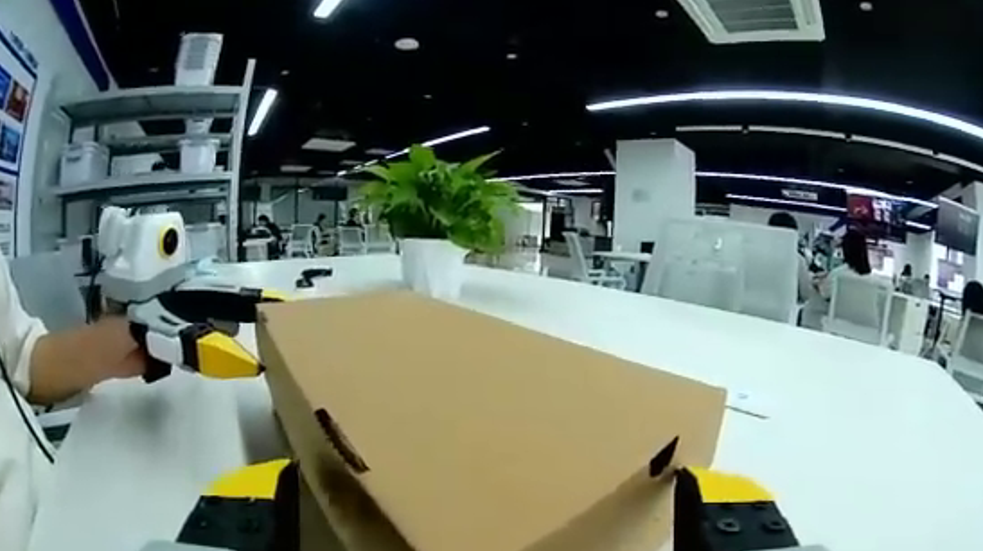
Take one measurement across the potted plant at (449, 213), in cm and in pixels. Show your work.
True size ≈ 26.6 cm
Edge pixels: (400, 239), (508, 183)
Size in the image = √((508 - 400)² + (239 - 183)²) = 122 px
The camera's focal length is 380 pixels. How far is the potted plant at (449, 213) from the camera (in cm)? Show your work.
Depth = focal length × true size / size in the image = 380 × 26.6 / 122 = 82.9 cm
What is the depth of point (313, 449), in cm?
12.6
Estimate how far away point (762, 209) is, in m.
4.469
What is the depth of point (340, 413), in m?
0.117
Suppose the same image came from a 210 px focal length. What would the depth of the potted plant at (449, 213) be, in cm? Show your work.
Depth = focal length × true size / size in the image = 210 × 26.6 / 122 = 45.8 cm
